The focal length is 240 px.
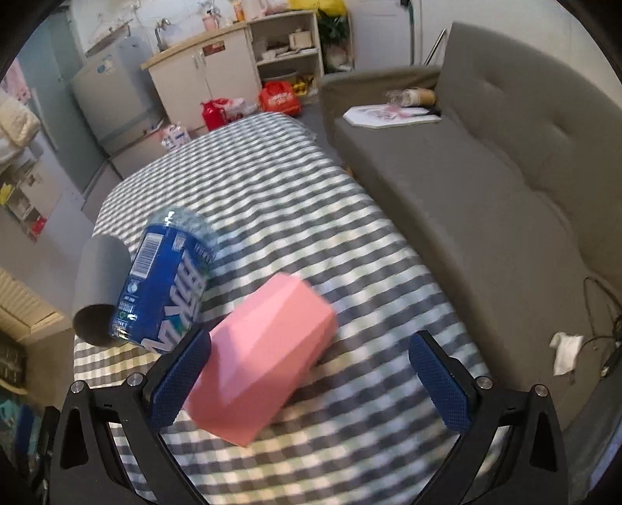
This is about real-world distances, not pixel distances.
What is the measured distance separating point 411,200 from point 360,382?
1.587 feet

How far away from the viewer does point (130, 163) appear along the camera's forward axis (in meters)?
1.36

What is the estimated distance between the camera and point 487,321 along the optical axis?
0.35 m

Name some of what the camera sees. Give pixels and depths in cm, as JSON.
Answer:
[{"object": "checked worktop", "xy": [350, 241], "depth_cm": 20.5}, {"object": "blue bottle", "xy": [171, 288], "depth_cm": 14.4}, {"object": "pink cup", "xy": [261, 361], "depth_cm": 11.0}]

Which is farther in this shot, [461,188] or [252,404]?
[461,188]

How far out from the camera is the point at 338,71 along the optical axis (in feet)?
5.06

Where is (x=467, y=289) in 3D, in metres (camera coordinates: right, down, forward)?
(0.307, 0.054, 0.397)

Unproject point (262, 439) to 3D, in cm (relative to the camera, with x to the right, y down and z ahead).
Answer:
(-3.3, 12.2, 12.9)

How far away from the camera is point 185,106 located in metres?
1.28

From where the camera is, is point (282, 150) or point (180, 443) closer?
point (180, 443)

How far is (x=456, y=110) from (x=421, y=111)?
148mm

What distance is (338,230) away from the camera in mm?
213

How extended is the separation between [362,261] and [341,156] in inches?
30.97

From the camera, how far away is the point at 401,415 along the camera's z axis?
0.13 meters

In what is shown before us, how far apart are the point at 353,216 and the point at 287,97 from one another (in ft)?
5.08

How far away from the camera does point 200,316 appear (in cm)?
18.6

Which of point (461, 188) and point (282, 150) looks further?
point (461, 188)

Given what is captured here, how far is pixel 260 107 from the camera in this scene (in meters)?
1.41
